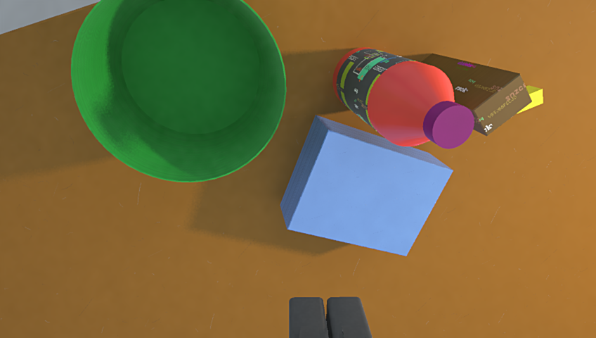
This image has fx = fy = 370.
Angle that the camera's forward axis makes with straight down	26°
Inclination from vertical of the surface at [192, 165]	4°
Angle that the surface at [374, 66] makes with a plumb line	0°
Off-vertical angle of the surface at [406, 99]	30°
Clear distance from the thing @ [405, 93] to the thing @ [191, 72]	6.6 cm
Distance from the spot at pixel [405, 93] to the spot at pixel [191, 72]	21.4 cm
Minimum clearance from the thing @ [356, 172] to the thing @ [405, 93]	2.0 cm
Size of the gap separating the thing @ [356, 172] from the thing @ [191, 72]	6.0 cm
